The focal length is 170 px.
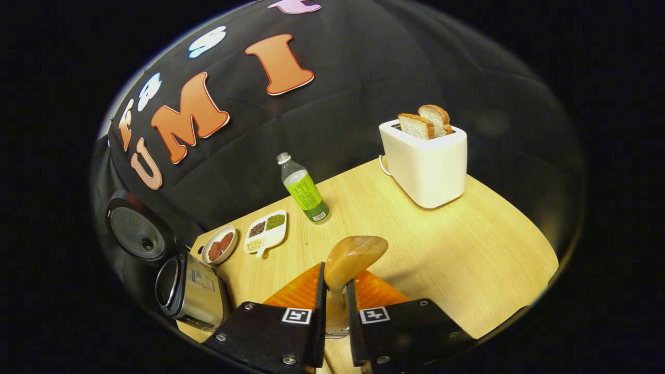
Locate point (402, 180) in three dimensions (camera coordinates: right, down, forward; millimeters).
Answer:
(161, -28, 365)

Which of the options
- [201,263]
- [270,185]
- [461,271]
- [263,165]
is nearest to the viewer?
[461,271]

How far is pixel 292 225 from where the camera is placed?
45.6cm

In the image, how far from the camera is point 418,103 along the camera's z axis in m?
0.487

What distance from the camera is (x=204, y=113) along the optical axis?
0.390m

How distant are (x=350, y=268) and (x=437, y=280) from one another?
0.200 metres

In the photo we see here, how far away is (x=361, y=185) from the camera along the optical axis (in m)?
0.491

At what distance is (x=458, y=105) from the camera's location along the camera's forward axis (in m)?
0.398

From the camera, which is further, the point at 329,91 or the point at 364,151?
the point at 364,151

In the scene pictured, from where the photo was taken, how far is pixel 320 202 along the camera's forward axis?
39.7cm

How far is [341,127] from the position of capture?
0.532m

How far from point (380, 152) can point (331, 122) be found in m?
0.225

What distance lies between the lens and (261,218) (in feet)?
1.748

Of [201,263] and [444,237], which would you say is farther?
[201,263]

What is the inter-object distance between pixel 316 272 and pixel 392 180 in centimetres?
38.7

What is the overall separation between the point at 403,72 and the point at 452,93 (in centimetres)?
20.4

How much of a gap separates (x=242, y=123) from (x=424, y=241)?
63.3 cm

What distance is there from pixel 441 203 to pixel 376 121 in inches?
15.69

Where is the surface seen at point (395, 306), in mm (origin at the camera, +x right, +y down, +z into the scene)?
(36, 76, 69)

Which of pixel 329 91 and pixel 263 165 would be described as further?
pixel 263 165

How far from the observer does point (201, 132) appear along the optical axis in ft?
1.401

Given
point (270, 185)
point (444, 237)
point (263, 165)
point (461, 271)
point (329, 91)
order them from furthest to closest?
point (270, 185) → point (263, 165) → point (329, 91) → point (444, 237) → point (461, 271)

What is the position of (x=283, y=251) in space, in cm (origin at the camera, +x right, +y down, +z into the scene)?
(-12.4, 17.1, 38.1)
